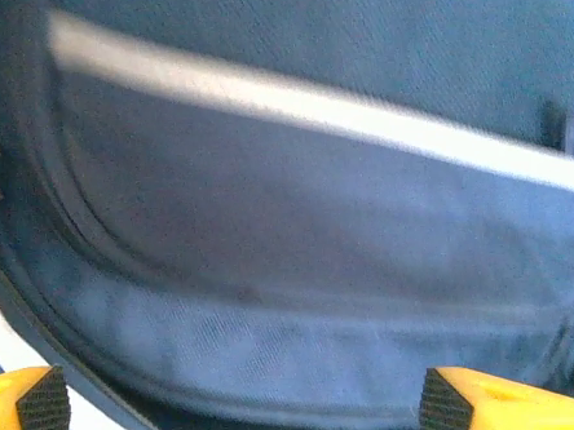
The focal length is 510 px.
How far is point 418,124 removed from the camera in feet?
0.56

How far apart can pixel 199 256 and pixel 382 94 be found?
7.6 centimetres

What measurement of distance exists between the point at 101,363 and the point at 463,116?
141mm

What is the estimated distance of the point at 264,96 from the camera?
0.14 metres

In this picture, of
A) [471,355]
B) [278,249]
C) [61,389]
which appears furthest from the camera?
[471,355]

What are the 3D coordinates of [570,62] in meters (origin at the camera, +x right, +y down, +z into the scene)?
(0.115, -0.062, 0.217)

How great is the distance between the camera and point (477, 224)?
0.604 feet

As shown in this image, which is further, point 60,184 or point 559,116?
point 559,116

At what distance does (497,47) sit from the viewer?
0.19 metres

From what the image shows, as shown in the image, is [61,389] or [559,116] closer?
[61,389]

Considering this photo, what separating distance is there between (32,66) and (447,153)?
0.13 meters

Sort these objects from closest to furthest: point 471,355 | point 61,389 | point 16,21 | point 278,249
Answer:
point 61,389 → point 16,21 → point 278,249 → point 471,355

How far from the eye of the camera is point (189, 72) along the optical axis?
0.435 feet

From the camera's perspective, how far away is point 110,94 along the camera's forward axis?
0.12m

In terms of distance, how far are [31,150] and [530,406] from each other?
0.388 feet

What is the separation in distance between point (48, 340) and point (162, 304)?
31 mm

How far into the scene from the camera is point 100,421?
0.14 metres

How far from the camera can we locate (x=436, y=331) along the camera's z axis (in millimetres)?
177

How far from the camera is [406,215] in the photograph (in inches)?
6.61

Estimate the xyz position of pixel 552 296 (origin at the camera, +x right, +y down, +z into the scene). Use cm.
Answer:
(10.1, 3.1, 20.6)

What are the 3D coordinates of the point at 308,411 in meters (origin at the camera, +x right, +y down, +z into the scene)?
(0.006, 0.060, 0.158)

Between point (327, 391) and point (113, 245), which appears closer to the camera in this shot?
point (113, 245)
